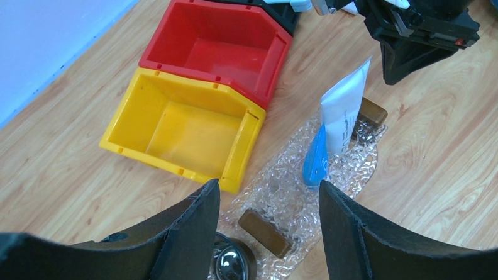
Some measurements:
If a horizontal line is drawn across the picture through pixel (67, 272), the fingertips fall above it.
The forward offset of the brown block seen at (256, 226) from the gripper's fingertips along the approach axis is 3.6 centimetres.
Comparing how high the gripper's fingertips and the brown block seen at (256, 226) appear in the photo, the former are higher.
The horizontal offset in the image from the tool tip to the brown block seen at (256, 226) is 1.4 centimetres left.
